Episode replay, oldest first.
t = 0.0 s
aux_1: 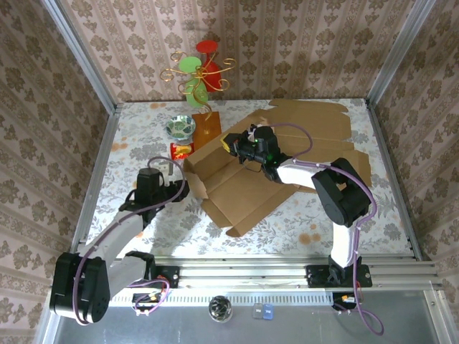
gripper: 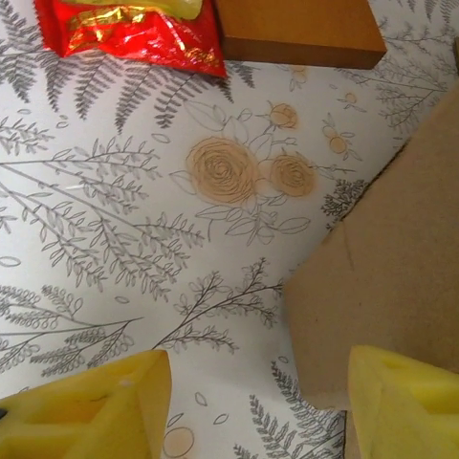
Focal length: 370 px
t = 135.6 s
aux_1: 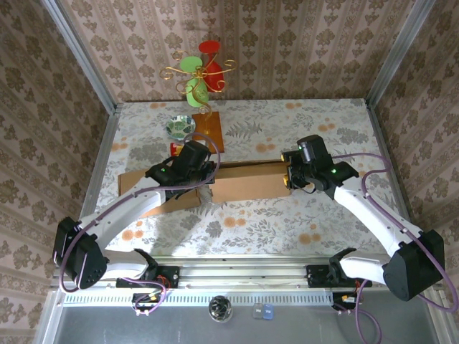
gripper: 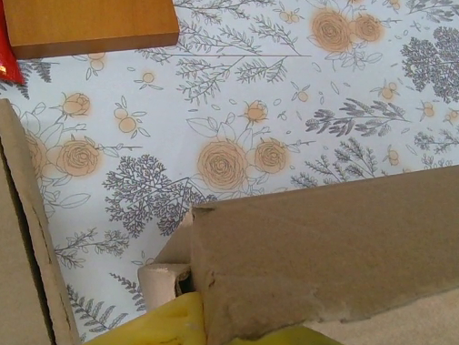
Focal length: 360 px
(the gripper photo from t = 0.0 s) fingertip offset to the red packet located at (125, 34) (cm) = left: 6.6 / up: 7.9 / forward: 14.1
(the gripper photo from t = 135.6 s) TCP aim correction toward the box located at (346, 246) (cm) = right: 3.6 / up: 1.6
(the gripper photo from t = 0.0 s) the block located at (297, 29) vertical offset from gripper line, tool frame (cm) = up: 8.4
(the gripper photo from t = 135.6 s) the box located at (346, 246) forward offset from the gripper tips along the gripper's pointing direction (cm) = 0.7
